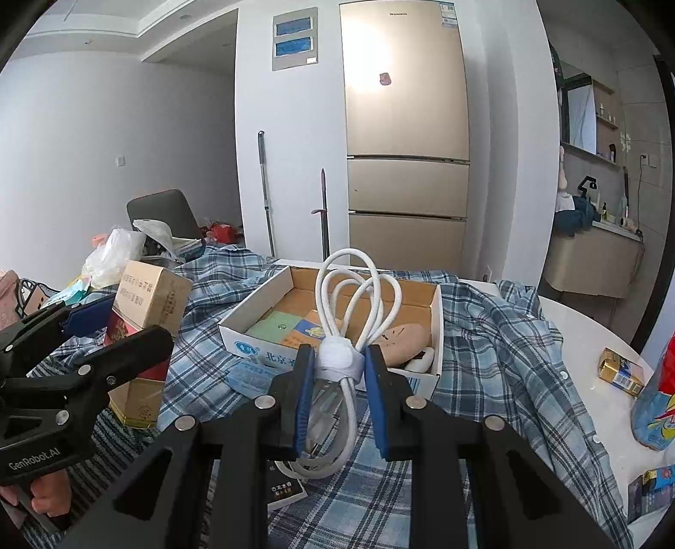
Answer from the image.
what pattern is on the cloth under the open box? It has a plaid pattern of crossing light and dark lines.
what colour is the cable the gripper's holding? white
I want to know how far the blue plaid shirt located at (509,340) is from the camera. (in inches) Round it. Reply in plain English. The camera sees the blue plaid shirt located at (509,340) at a depth of 9 inches.
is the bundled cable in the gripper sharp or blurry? It's reasonably sharp, with the individual loops easy to make out.
